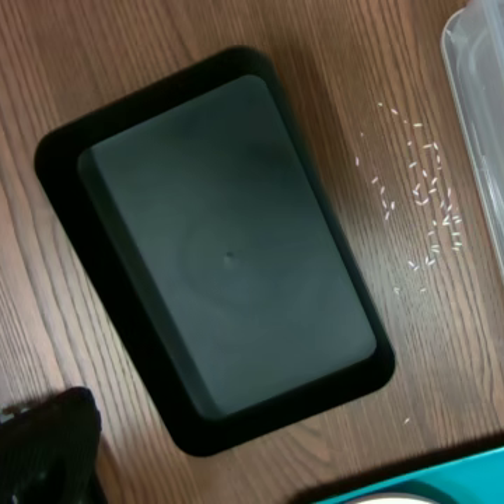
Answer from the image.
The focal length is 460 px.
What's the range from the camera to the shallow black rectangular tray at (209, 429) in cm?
38.9 cm
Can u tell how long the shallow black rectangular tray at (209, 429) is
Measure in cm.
28.8 cm
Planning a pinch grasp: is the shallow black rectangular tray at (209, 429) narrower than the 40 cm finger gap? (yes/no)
yes
